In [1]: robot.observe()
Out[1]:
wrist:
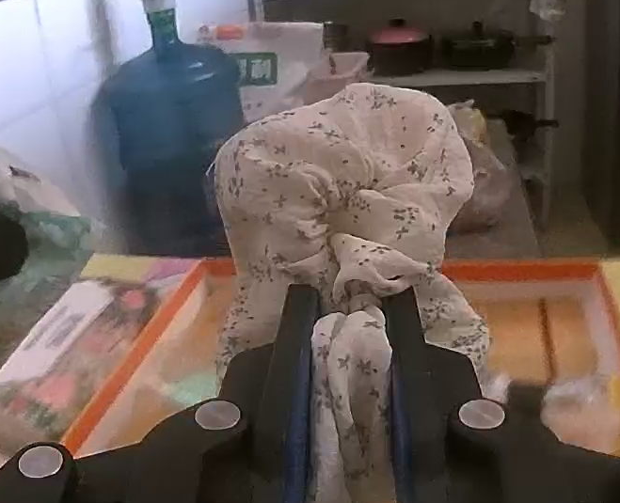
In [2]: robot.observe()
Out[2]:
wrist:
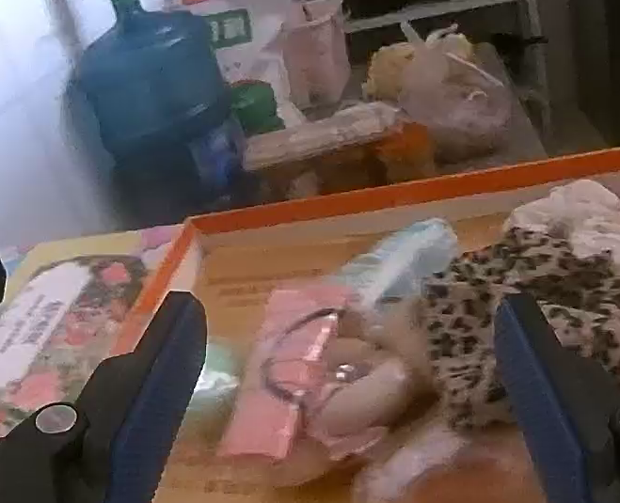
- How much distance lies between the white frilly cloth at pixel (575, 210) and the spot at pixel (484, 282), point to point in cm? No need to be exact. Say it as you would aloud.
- ten centimetres
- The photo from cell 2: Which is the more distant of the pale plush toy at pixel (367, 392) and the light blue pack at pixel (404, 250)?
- the light blue pack
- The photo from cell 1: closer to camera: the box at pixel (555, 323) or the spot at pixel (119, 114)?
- the box at pixel (555, 323)
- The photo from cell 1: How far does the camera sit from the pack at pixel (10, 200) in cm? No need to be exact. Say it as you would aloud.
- fifteen centimetres
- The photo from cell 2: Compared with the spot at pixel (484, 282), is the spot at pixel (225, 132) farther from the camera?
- yes
